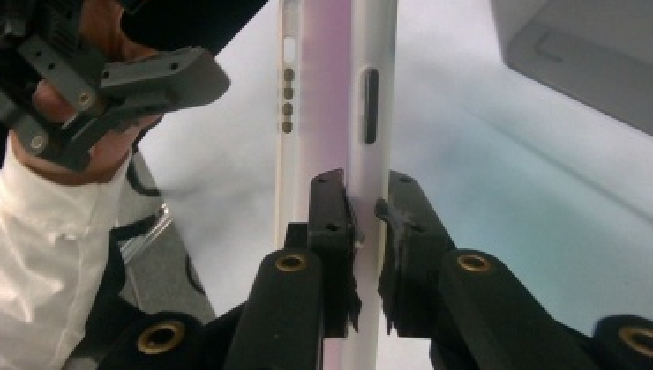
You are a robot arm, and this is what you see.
The spot at (593,85) is further than the spot at (59,131) by how much?
(A) 9 cm
(B) 16 cm
(C) 27 cm
Answer: A
Depth of the spot at (240,171) from the viewer?
(A) 36 cm
(B) 18 cm
(C) 74 cm
Answer: A
In this picture, how far from the camera is the spot at (634,120)?
(A) 35 cm
(B) 22 cm
(C) 13 cm
Answer: B
Does the spot at (623,245) or the spot at (588,48) sit farther from the camera?
(A) the spot at (623,245)
(B) the spot at (588,48)
Answer: B
What distance is the spot at (487,30) from the camera at?
(A) 29 cm
(B) 15 cm
(C) 55 cm
Answer: A
Estimate the real-world distance between the spot at (240,171) and the spot at (623,245).
(A) 141 cm
(B) 29 cm
(C) 64 cm
Answer: B
